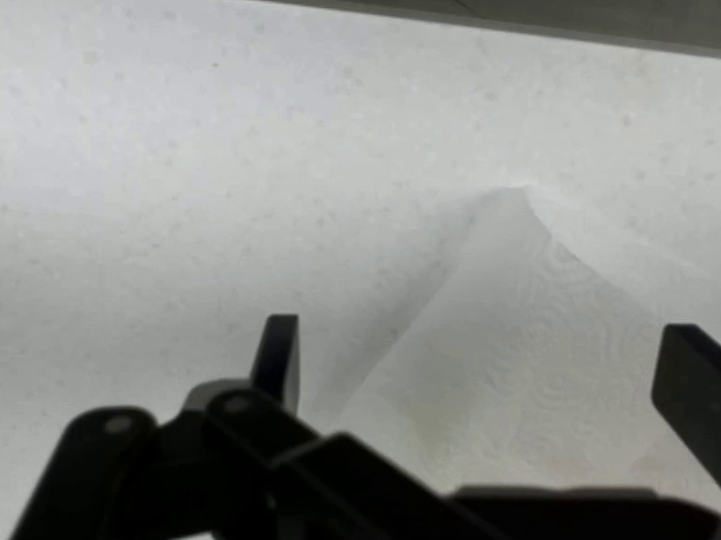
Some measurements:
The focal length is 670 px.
(1) Of the faint tint at <439, 422> and the surface at <449, 22>, which lies nearer to the camera? Answer in JSON.
Solution: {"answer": "surface at <449, 22>"}
(2) Is the distance from the camera to the surface at <249, 283> greater than the distance to the surface at <136, 411>? Answer in JSON.
Solution: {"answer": true}
(3) Depth estimate for the surface at <439, 483>, please. In inches, please. Answer in JSON.
Solution: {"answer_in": 13.3}
(4) In terms of depth, which comes first from the camera: the surface at <438, 450> or the surface at <208, 106>? Answer in JSON.
Solution: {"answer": "surface at <208, 106>"}
(5) Please tell me the depth of the surface at <273, 31> as seen from the camera. In inches, please. Answer in JSON.
Solution: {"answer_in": 9.8}
(6) So how far is the surface at <449, 22> from the surface at <208, 106> (inches)? Answer in JSON.
Solution: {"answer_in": 3.9}
(7) Estimate the distance that separates the surface at <249, 283> and the faint tint at <439, 422>. In inches, please. Answer in JSON.
Solution: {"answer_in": 4.5}
